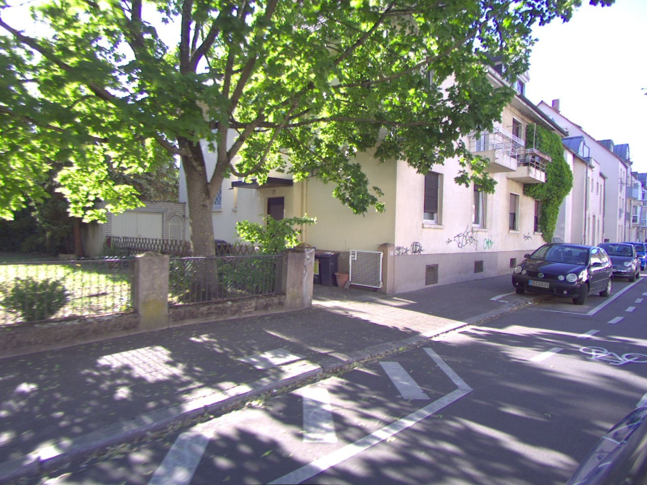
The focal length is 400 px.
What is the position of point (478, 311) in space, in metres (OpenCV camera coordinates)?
(3.30, 1.41, 8.93)

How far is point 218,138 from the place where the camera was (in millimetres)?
5120

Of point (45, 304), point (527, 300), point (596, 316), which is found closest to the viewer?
point (45, 304)

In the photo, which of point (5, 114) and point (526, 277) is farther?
point (526, 277)

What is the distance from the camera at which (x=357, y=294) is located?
10.2 metres

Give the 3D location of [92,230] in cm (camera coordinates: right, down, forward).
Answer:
(-954, -46, 1587)

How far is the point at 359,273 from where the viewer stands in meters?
11.2

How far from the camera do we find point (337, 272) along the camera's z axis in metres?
11.4

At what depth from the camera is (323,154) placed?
33.8 ft

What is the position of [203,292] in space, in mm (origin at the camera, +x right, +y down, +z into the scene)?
(-1981, 787, 6502)

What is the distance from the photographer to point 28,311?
4.83 meters

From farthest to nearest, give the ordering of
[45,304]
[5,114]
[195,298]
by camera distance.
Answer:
[195,298]
[45,304]
[5,114]

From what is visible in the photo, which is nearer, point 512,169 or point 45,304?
point 45,304

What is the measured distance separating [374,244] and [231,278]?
15.8 feet

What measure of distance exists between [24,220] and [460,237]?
17.2 meters

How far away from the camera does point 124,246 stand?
45.1 feet

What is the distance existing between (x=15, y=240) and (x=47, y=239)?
577 centimetres

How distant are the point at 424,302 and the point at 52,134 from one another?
26.2 feet

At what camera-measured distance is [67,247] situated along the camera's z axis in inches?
670

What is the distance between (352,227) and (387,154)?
2.71m

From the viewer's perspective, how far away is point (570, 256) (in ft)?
42.9

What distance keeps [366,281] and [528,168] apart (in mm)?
9603

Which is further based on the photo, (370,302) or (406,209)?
(406,209)
